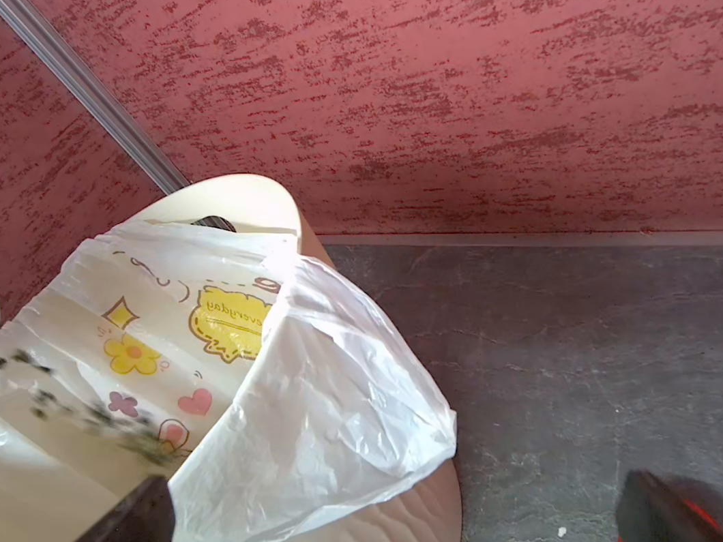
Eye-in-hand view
Prompt: What lateral correction lines the TCP up with the white printed bag @ (325, 411)?
A: 1.1 inches left B: 1.1 inches right
Response: A

Prompt: Compute the depth of the white printed bag @ (325, 411) in camera coordinates.
A: 7.6 inches B: 4.0 inches C: 14.7 inches D: 2.1 inches
Response: A

